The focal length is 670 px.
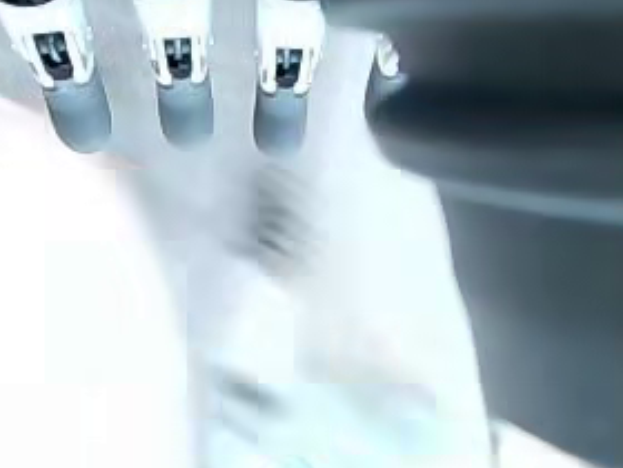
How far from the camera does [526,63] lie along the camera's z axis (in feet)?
0.236

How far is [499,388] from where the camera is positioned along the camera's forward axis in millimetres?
97

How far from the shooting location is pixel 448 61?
0.078 meters

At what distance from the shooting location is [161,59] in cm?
15.3

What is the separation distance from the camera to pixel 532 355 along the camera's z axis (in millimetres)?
87

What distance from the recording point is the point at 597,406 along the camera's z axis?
8.4 centimetres

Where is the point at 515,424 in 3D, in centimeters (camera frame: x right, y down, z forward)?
(2.9, 2.7, 10.4)

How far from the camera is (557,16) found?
68 millimetres

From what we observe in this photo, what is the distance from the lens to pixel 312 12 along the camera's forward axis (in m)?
0.146

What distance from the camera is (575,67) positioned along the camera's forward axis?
2.74 inches
